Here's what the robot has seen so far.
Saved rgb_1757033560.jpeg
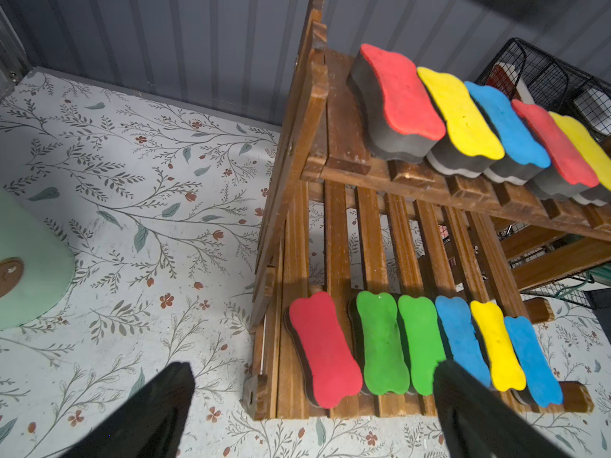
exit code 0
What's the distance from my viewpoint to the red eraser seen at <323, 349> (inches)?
The red eraser seen at <323, 349> sits 7.1 inches from the camera.
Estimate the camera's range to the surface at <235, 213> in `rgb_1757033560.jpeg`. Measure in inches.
The distance between the lens and the surface at <235, 213> in `rgb_1757033560.jpeg` is 16.0 inches.
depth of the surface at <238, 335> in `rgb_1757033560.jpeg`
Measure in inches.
The surface at <238, 335> in `rgb_1757033560.jpeg` is at a depth of 12.9 inches.
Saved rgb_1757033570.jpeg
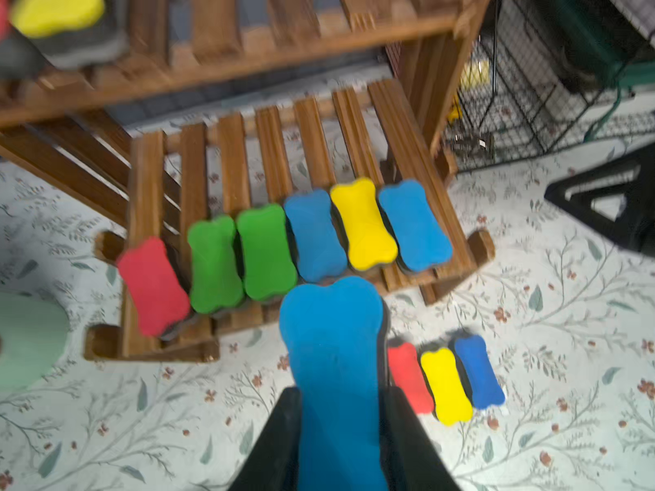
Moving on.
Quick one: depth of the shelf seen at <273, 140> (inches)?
The camera depth at the shelf seen at <273, 140> is 10.7 inches.
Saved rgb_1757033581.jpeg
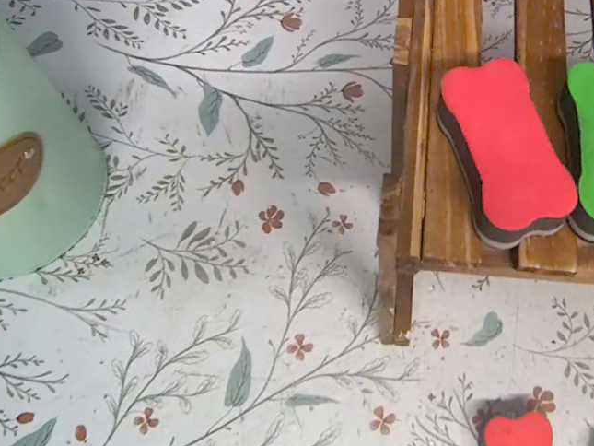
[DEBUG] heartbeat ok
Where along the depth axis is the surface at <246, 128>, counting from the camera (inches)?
Relative to the camera, the surface at <246, 128> sits at a depth of 17.4 inches.
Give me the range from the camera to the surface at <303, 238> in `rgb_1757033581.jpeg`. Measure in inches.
The camera's distance to the surface at <303, 238> in `rgb_1757033581.jpeg` comes out to 16.1 inches.
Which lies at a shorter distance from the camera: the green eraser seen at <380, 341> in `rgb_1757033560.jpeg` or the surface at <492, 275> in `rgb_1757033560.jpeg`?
Measured from the camera, the closer of the green eraser seen at <380, 341> in `rgb_1757033560.jpeg` and the surface at <492, 275> in `rgb_1757033560.jpeg` is the green eraser seen at <380, 341> in `rgb_1757033560.jpeg`.
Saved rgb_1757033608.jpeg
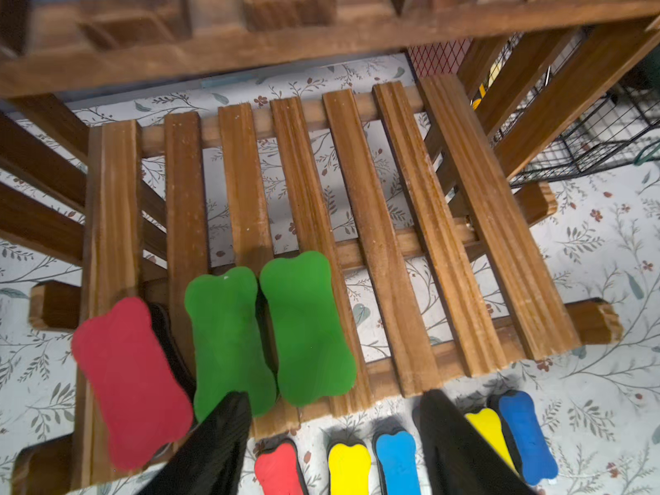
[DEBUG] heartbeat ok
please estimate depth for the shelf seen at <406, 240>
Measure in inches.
The shelf seen at <406, 240> is at a depth of 7.5 inches.
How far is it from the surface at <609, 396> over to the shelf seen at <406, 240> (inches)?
Measured point to point, the surface at <609, 396> and the shelf seen at <406, 240> are 12.2 inches apart.
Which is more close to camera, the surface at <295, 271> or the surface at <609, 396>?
Of the surface at <295, 271> and the surface at <609, 396>, the lower depth value goes to the surface at <295, 271>.
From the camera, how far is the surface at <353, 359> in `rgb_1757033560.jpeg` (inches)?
The z-distance from the camera to the surface at <353, 359> in `rgb_1757033560.jpeg` is 7.6 inches.
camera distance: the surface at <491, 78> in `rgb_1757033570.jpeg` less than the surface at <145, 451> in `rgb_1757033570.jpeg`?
no
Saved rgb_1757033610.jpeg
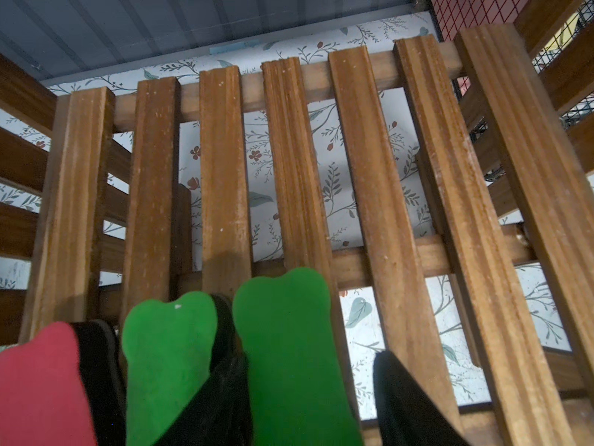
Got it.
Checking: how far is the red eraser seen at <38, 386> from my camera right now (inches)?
The red eraser seen at <38, 386> has a depth from the camera of 3.8 inches.
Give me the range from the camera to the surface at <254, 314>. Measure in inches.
Looking through the camera, the surface at <254, 314> is about 3.8 inches away.
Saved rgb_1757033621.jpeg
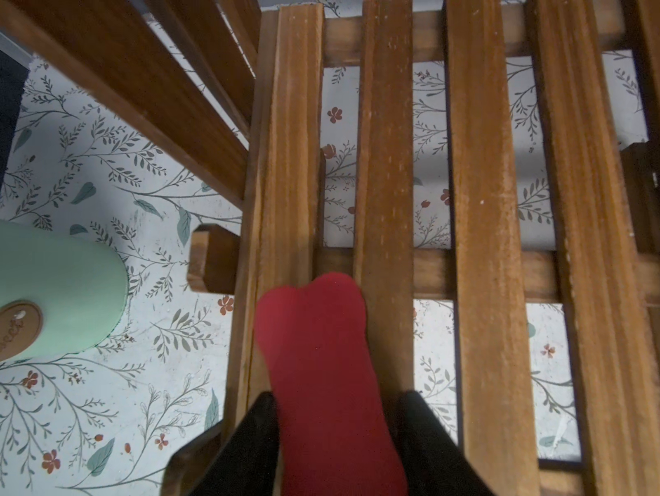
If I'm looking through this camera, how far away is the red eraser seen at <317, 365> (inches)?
The estimated depth of the red eraser seen at <317, 365> from the camera is 3.6 inches.
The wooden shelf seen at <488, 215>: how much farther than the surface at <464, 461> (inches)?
The offset in depth of the wooden shelf seen at <488, 215> relative to the surface at <464, 461> is 1.7 inches.
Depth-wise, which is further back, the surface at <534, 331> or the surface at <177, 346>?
Of the two, the surface at <534, 331> and the surface at <177, 346>, the farther is the surface at <177, 346>.
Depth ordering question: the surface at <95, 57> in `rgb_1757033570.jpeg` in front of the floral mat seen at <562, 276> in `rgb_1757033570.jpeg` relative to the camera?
yes
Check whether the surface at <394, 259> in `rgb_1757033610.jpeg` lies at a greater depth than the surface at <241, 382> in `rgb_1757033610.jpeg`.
yes
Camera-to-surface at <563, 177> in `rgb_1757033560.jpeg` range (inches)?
The range from the camera to the surface at <563, 177> in `rgb_1757033560.jpeg` is 5.9 inches.
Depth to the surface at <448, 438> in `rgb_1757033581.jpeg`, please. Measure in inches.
The surface at <448, 438> in `rgb_1757033581.jpeg` is at a depth of 14.0 inches.
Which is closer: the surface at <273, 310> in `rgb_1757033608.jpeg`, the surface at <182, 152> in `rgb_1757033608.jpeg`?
Of the two, the surface at <273, 310> in `rgb_1757033608.jpeg` and the surface at <182, 152> in `rgb_1757033608.jpeg`, the one nearest the camera is the surface at <273, 310> in `rgb_1757033608.jpeg`.
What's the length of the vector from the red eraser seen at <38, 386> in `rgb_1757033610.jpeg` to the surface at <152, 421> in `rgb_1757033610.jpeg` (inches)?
The real-world distance between the red eraser seen at <38, 386> in `rgb_1757033610.jpeg` and the surface at <152, 421> in `rgb_1757033610.jpeg` is approximately 1.8 inches.
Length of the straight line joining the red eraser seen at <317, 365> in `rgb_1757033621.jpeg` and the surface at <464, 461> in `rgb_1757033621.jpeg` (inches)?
The surface at <464, 461> in `rgb_1757033621.jpeg` lies at a distance from the red eraser seen at <317, 365> in `rgb_1757033621.jpeg` of about 1.8 inches.
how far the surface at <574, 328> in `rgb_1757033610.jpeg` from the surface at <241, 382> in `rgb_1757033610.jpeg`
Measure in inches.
A string stretched from the surface at <574, 328> in `rgb_1757033610.jpeg` to the surface at <241, 382> in `rgb_1757033610.jpeg` would measure 5.5 inches.
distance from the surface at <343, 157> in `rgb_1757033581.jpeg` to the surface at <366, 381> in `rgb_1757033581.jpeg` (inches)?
The surface at <343, 157> in `rgb_1757033581.jpeg` and the surface at <366, 381> in `rgb_1757033581.jpeg` sit about 5.5 inches from each other.
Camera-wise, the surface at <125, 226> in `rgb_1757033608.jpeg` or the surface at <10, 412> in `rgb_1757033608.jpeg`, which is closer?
In the comparison between the surface at <125, 226> in `rgb_1757033608.jpeg` and the surface at <10, 412> in `rgb_1757033608.jpeg`, the closer to the camera is the surface at <125, 226> in `rgb_1757033608.jpeg`.
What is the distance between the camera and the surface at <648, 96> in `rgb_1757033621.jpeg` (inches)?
The surface at <648, 96> in `rgb_1757033621.jpeg` sits 4.4 inches from the camera.
